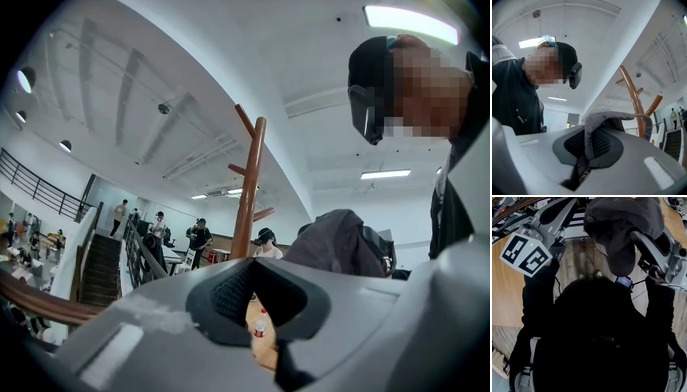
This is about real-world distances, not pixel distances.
Straight-line distance, the spot at pixel x=328, y=147 to the spot at pixel x=177, y=257? Approximately 396 cm.
I need the depth offset of the spot at pixel x=273, y=224 relative to the coat rack at x=248, y=197, please. Approximately 386 cm.
What distance separates the spot at pixel x=188, y=154 from the coat rack at x=248, y=197? Approximately 370 cm.
Can you tell how much farther the camera is from the spot at pixel x=188, y=154 than from the spot at pixel x=328, y=147? Approximately 110 cm.
How much distance separates the camera from the spot at pixel x=177, y=257? Approximately 210 cm.
